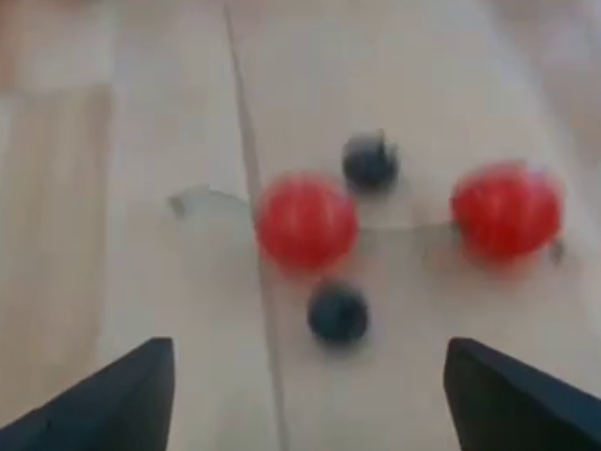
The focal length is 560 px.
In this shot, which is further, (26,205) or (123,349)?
(26,205)

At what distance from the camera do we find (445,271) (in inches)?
6.03

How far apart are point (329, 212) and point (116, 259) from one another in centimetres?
6.6

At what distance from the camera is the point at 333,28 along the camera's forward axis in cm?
21.6

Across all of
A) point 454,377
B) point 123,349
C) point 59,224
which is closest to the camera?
point 454,377

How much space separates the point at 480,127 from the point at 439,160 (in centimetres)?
1.9

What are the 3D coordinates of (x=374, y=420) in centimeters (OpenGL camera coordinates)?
(1.8, -4.6, -13.1)

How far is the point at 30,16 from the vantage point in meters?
0.237

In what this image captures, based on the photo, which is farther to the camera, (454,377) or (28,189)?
(28,189)

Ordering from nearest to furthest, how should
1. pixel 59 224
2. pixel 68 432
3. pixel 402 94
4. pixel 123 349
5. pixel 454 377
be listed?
pixel 68 432 → pixel 454 377 → pixel 123 349 → pixel 59 224 → pixel 402 94

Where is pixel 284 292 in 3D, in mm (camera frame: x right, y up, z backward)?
(-4, -18, -153)

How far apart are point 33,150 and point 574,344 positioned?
6.95 inches

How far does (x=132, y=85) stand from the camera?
206 millimetres

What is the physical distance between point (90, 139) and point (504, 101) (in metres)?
0.139

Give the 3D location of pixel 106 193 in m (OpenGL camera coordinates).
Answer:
(-0.062, 0.010, -0.178)

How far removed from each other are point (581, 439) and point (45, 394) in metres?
0.125

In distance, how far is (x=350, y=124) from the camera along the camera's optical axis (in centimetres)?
18.7

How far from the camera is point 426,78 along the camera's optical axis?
0.197m

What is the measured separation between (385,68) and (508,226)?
0.285 feet

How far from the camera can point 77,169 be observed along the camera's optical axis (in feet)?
0.606

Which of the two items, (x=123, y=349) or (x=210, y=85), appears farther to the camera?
(x=210, y=85)

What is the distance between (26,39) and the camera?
22.8cm

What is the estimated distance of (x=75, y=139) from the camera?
19.2 cm
